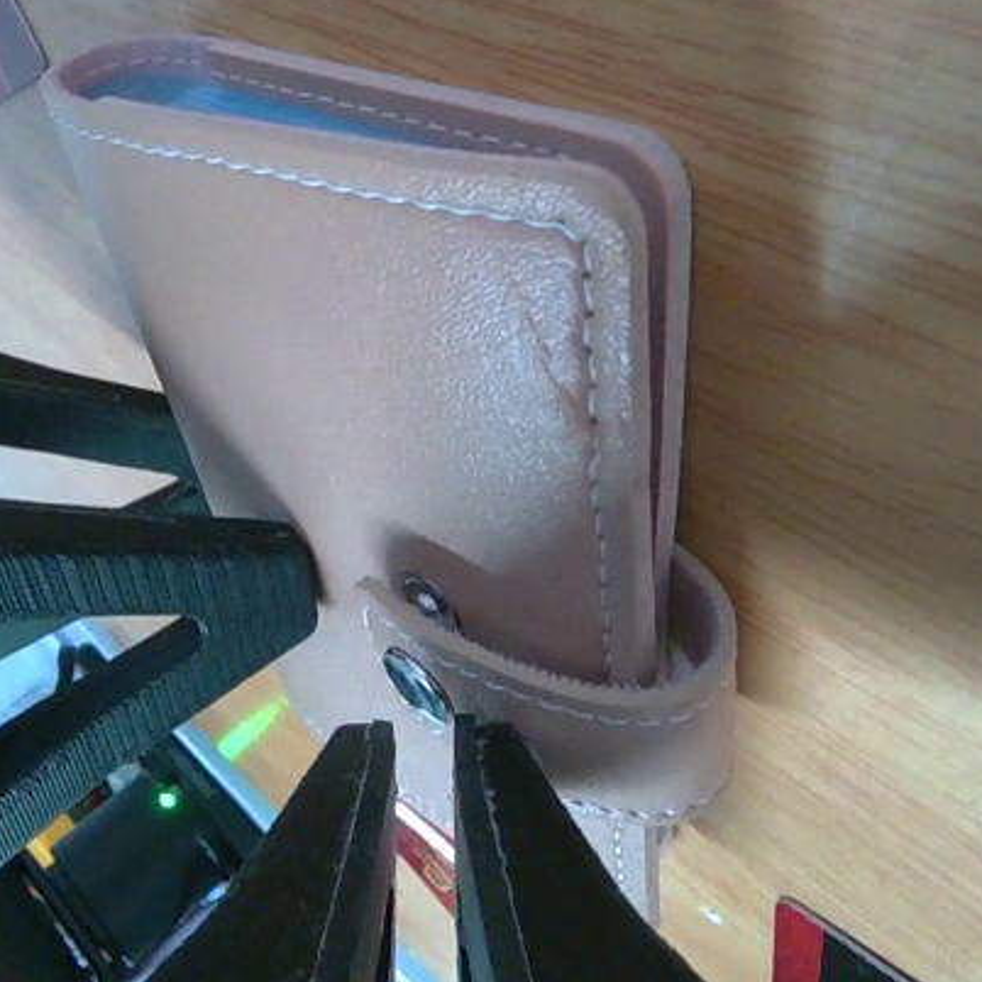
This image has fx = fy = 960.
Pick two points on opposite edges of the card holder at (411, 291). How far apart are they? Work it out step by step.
Actual size ≈ 8.3 cm
Edge pixels: (335, 66), (656, 848)
Apparent size = √((656 - 335)² + (848 - 66)²) = 845 px
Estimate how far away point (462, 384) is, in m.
0.079
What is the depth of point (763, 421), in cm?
7.7
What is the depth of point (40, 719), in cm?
12.3
